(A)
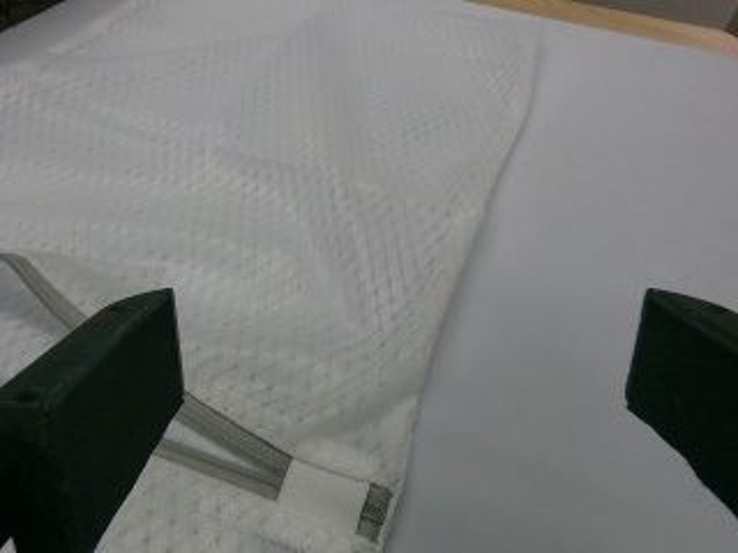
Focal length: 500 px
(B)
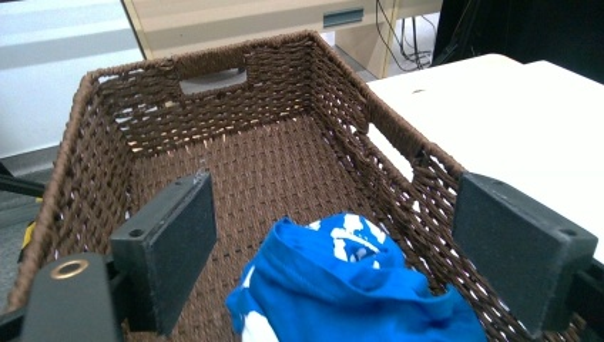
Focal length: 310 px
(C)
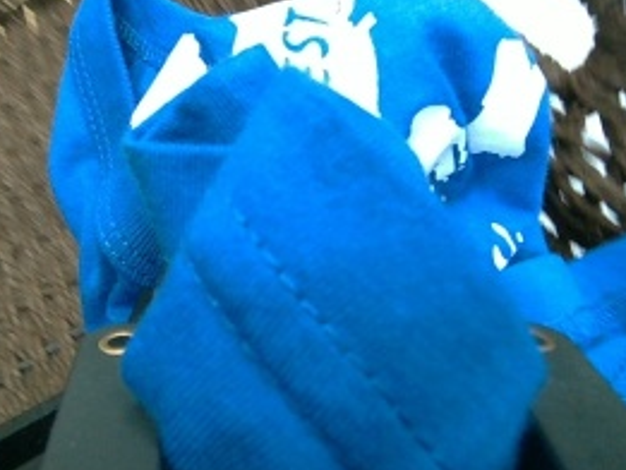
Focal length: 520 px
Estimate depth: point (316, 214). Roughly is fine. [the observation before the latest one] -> 32 centimeters.
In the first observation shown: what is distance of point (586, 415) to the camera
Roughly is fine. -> 17 centimeters.
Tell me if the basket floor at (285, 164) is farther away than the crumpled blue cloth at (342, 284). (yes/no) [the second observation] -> Yes.
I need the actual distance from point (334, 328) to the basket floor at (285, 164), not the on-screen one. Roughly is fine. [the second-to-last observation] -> 23 centimeters.
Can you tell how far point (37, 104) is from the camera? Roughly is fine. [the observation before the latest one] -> 128 centimeters.
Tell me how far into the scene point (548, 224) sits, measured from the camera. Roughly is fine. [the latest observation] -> 21 centimeters.
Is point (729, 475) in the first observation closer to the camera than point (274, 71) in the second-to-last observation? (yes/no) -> Yes.
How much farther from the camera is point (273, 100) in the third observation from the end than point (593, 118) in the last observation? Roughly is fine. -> 11 centimeters.
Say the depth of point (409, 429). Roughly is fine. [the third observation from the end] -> 16 centimeters.
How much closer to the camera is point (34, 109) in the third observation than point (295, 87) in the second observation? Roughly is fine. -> 18 centimeters.
